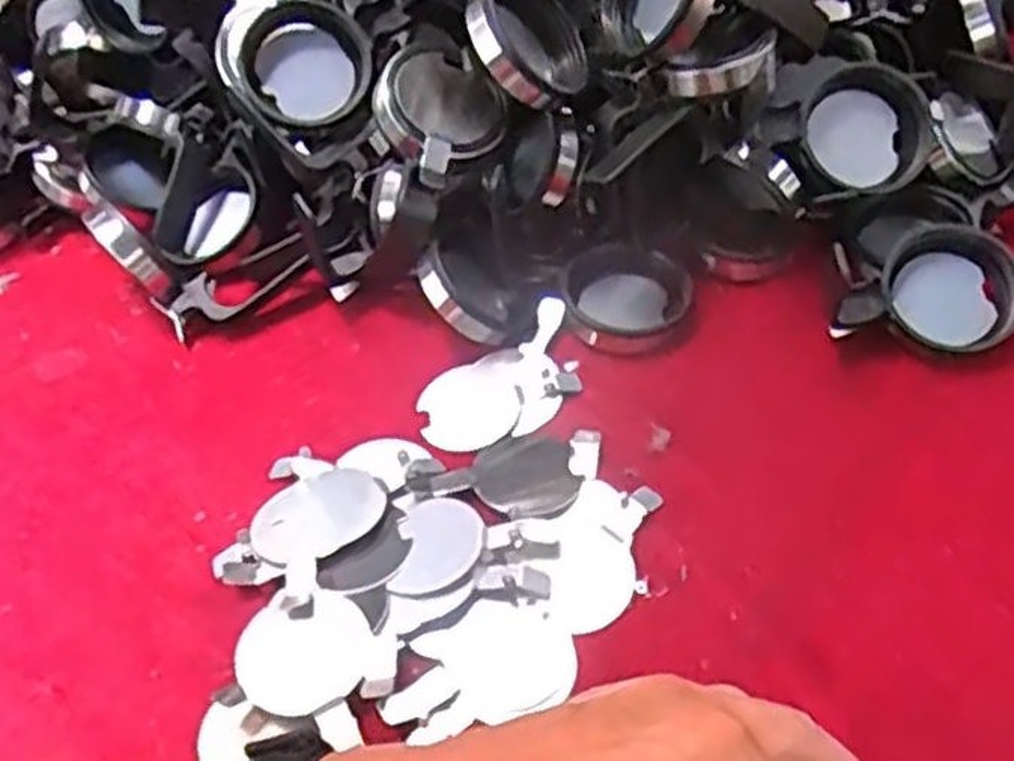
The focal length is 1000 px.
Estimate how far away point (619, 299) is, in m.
0.56
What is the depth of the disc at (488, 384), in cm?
54.1
